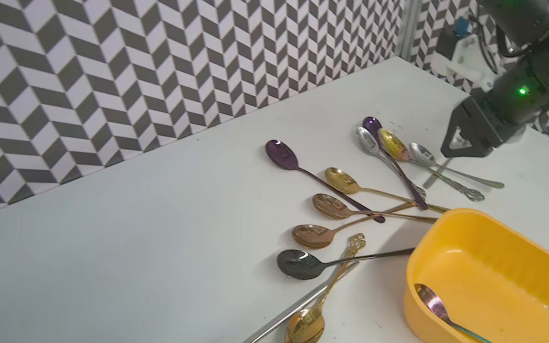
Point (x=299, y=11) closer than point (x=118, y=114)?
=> No.
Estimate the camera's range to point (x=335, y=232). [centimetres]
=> 40.8
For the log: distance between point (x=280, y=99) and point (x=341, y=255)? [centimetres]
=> 36.0
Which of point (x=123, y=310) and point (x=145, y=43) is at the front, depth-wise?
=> point (x=123, y=310)
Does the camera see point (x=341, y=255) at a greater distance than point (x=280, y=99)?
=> No.
